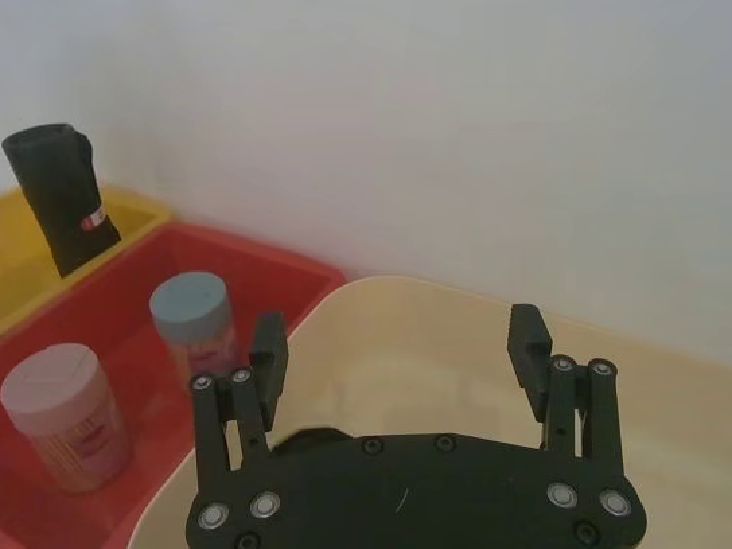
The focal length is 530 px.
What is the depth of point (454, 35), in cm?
29.0
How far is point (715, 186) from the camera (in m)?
0.264
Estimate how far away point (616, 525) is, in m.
0.098
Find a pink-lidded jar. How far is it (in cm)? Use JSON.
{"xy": [58, 401], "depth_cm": 27.9}
